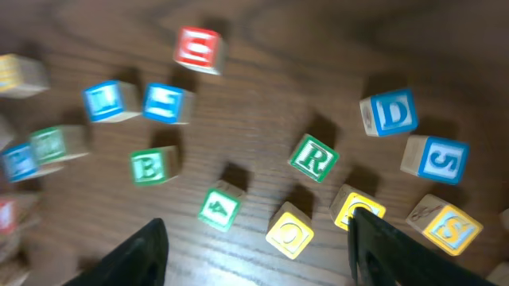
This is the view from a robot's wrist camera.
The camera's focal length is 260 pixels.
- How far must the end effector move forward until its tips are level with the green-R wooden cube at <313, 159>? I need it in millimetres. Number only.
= 108
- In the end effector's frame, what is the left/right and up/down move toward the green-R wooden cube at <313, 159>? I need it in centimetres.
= right 4.8, down 2.6
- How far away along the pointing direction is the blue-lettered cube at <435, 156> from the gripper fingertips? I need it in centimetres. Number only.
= 9.8
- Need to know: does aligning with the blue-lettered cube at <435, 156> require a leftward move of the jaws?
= no
